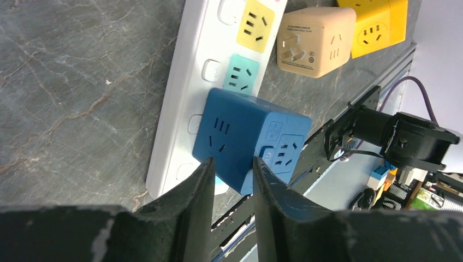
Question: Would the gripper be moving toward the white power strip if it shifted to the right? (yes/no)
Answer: No

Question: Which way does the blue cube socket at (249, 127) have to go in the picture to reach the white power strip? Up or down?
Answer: Up

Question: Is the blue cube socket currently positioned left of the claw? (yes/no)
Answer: No

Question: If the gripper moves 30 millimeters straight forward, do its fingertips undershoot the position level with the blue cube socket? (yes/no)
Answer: No

